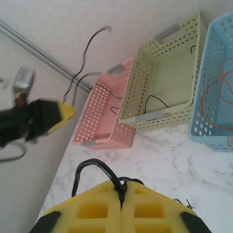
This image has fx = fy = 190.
point (x=132, y=65) camera distance: 23.1 in.
closer: point (x=131, y=208) or point (x=51, y=202): Point (x=131, y=208).
point (x=70, y=24) distance from lens: 26.1 in.
estimated depth of point (x=192, y=200): 13.7 in.
point (x=32, y=46) depth: 33.2 in.
